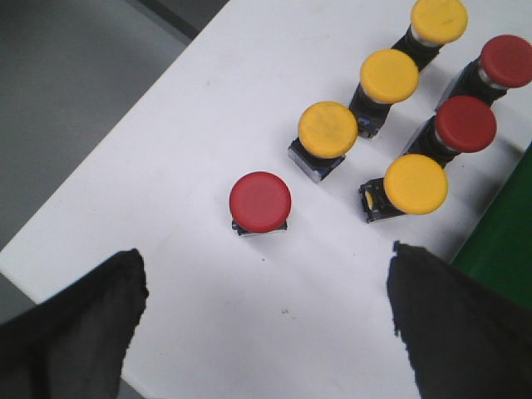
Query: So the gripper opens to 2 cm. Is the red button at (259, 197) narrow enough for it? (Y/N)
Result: N
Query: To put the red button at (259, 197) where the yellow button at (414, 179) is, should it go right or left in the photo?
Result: right
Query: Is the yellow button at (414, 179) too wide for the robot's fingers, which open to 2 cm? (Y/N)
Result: Y
